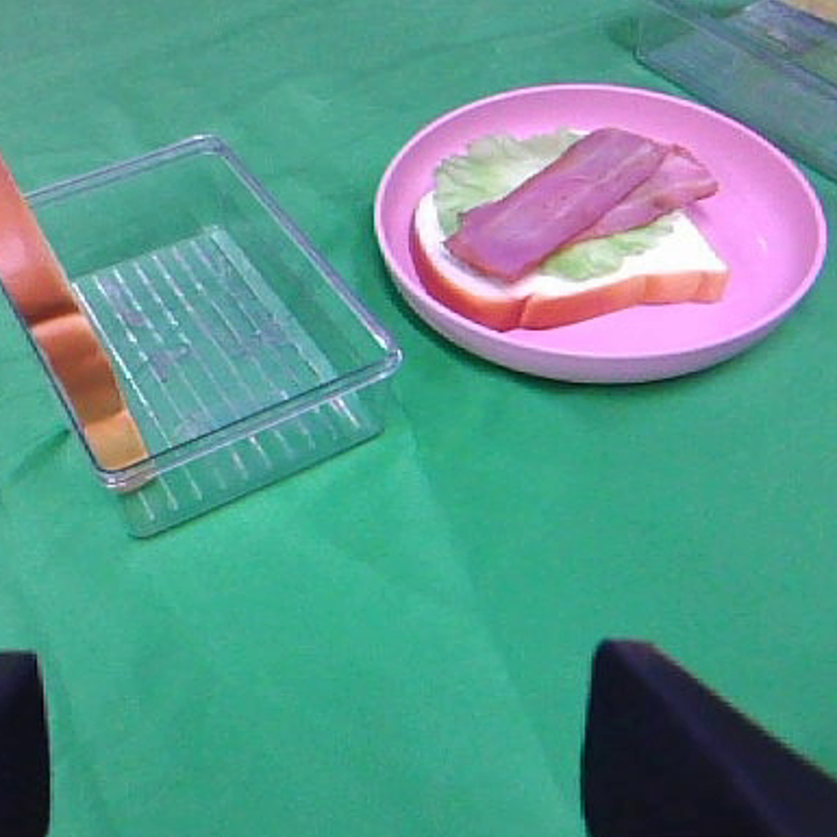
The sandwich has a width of 13cm.
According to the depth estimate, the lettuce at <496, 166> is 55cm from the camera.
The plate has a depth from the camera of 53cm.
